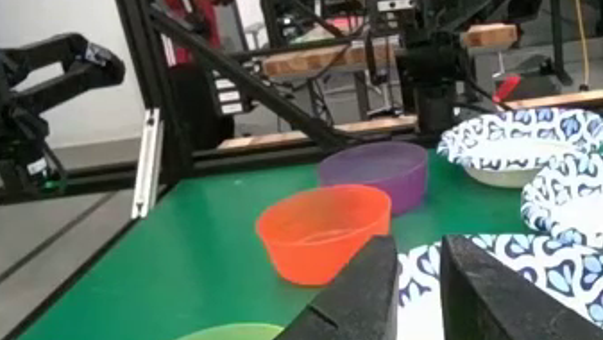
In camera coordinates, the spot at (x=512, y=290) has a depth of 7.7 cm.
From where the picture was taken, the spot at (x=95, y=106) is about 518.4 cm away.
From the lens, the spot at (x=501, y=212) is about 55.9 cm away.
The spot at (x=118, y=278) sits 62.2 cm from the camera.
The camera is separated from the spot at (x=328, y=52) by 224.3 cm.
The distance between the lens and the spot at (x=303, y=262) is 50.0 cm.
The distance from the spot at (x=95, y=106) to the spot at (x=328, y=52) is 345.8 cm.
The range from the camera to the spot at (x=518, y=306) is 7.2 cm.
